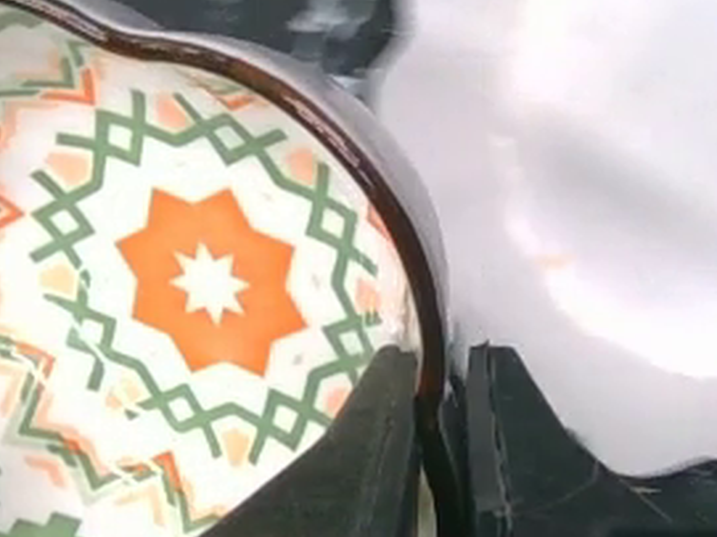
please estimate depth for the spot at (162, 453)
16.4 cm

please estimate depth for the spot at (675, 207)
24.1 cm

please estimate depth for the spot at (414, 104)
24.8 cm

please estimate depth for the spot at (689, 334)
23.0 cm

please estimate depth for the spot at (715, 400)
21.8 cm

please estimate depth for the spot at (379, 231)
14.0 cm

